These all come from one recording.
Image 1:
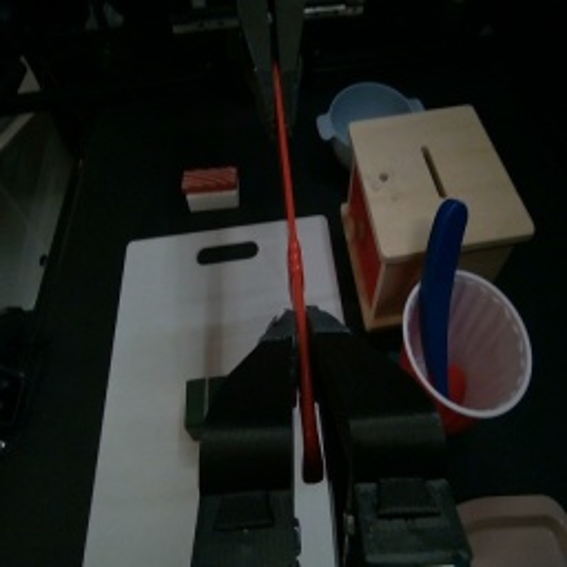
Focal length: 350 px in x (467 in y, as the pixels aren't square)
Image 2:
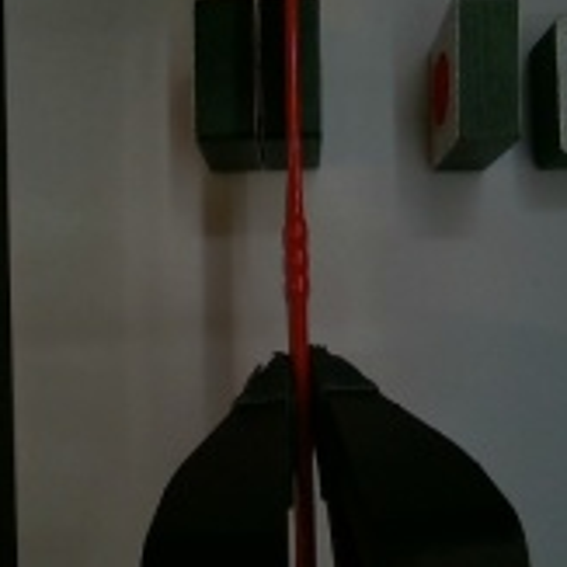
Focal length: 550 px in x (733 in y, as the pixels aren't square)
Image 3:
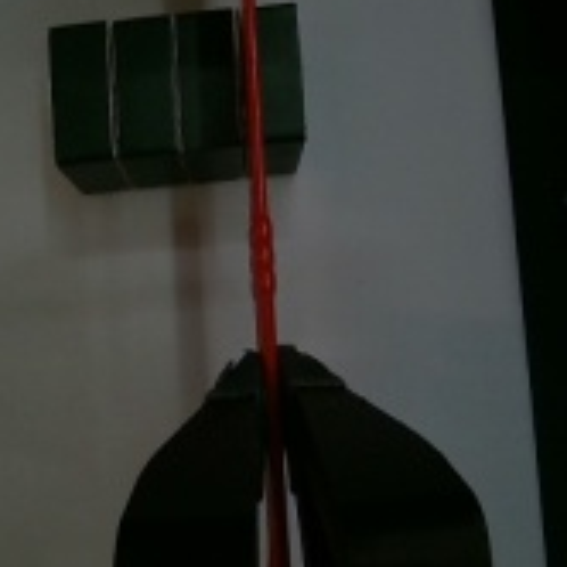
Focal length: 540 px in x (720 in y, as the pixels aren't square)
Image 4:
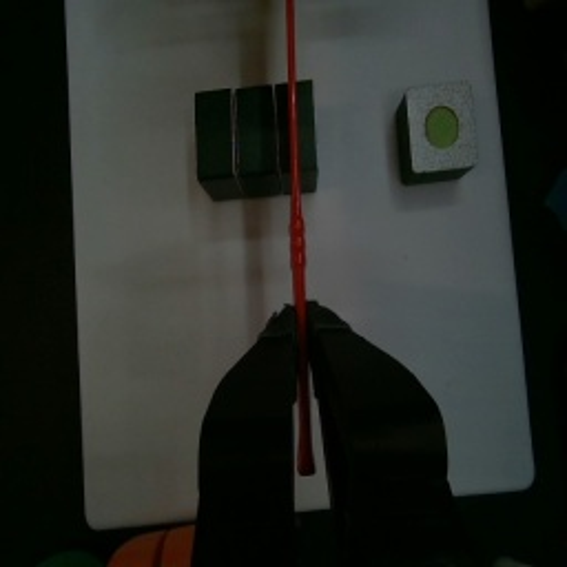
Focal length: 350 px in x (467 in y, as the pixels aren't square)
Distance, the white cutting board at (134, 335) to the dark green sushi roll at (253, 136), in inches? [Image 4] 4.4 inches.
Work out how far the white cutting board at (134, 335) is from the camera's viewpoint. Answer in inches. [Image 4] 8.0 inches.
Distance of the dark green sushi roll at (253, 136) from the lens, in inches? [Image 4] 6.7 inches.
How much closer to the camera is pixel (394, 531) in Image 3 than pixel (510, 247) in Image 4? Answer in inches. 4.9 inches.
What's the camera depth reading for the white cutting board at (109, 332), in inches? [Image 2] 7.7 inches.
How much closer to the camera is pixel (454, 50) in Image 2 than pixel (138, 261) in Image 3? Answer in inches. 1.2 inches.
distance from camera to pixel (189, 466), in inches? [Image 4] 7.8 inches.
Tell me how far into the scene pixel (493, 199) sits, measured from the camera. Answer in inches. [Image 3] 8.4 inches.
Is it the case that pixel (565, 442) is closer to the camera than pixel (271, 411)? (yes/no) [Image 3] No.
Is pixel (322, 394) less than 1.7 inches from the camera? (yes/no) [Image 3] No.
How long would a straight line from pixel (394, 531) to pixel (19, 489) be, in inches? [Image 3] 6.5 inches.
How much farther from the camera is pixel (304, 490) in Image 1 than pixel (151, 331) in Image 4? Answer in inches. 4.6 inches.
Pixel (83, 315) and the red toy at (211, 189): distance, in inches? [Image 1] 7.5 inches.
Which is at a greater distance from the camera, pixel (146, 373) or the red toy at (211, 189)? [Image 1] The red toy at (211, 189).
